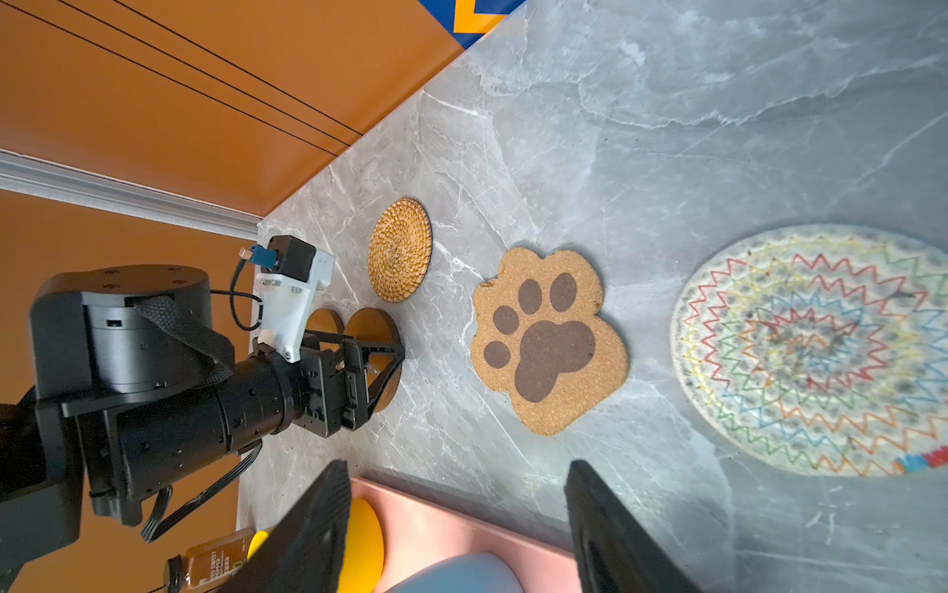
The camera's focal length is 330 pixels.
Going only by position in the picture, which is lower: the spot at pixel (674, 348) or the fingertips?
the fingertips
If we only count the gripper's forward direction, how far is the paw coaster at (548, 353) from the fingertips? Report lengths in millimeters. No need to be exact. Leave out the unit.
125
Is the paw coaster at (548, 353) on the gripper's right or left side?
right
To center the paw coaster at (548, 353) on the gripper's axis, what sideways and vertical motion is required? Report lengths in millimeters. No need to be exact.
62 to the right and 55 down
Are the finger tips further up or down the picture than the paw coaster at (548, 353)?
down
